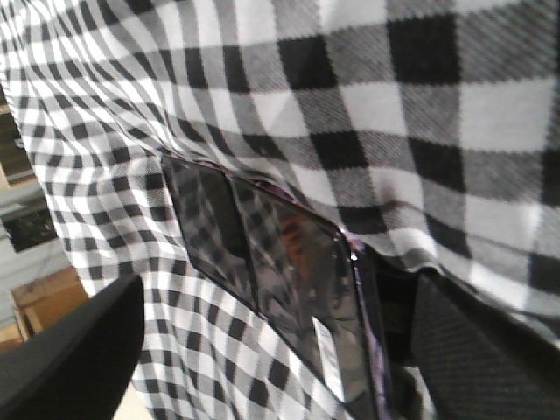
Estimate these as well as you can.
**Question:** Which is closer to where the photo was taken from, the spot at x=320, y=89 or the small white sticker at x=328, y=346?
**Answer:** The spot at x=320, y=89

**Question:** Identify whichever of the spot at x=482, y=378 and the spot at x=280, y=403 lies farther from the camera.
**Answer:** The spot at x=280, y=403

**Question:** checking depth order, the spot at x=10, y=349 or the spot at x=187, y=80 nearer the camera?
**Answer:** The spot at x=10, y=349

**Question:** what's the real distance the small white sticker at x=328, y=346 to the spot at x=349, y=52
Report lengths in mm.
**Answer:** 107mm

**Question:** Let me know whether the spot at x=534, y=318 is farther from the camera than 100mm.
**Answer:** No

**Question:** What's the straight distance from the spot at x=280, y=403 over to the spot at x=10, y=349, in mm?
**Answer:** 141mm

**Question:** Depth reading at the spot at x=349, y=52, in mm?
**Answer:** 76mm

